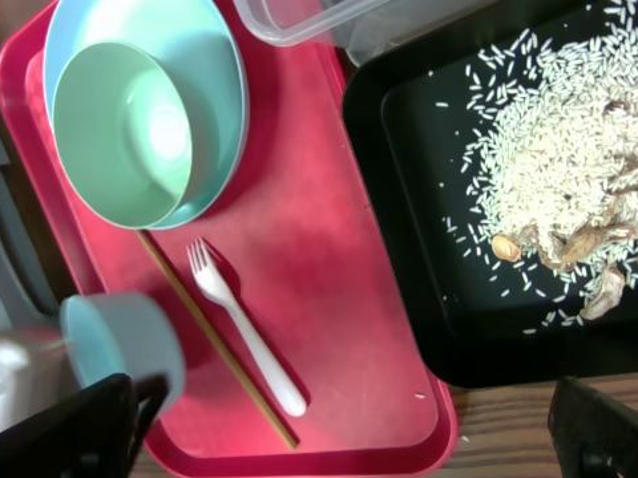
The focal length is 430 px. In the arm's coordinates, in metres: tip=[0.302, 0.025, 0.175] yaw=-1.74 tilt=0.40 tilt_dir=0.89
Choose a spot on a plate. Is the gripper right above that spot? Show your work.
Plate: pixel (177, 28)
Going straight down, the gripper lands at: (449, 230)
Gap right in the image ≈ -0.190 m
Gap up in the image ≈ 0.126 m
Image right, in the arm's axes = (cos(yaw), sin(yaw)) = (cos(-1.74), sin(-1.74)) = (-0.168, -0.986)
Image up, in the arm's axes = (-sin(yaw), cos(yaw)) = (0.986, -0.168)
Move = gap right · image right + gap up · image up = -0.190 · (-0.168, -0.986) + 0.126 · (0.986, -0.168) = (0.156, 0.166) m
Target = tip + move = (0.302, 0.025) + (0.156, 0.166) = (0.458, 0.191) m
Distance to move = √(0.156² + 0.166²) = 0.228 m
Lined up (within 0.02 m)? 0.228 ≥ 0.02, so no
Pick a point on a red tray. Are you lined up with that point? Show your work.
Red tray: pixel (289, 225)
Going straight down, the gripper lands at: (449, 230)
Gap right in the image ≈ -0.109 m
Gap up in the image ≈ -0.007 m
Image right, in the arm's axes = (cos(yaw), sin(yaw)) = (cos(-1.74), sin(-1.74)) = (-0.168, -0.986)
Image up, in the arm's axes = (-sin(yaw), cos(yaw)) = (0.986, -0.168)
Move = gap right · image right + gap up · image up = -0.109 · (-0.168, -0.986) + (-0.007) · (0.986, -0.168) = (0.011, 0.109) m
Target = tip + move = (0.302, 0.025) + (0.011, 0.109) = (0.313, 0.134) m
Distance to move = √(0.011² + 0.109²) = 0.110 m
Lined up (within 0.02 m)? 0.110 ≥ 0.02, so no
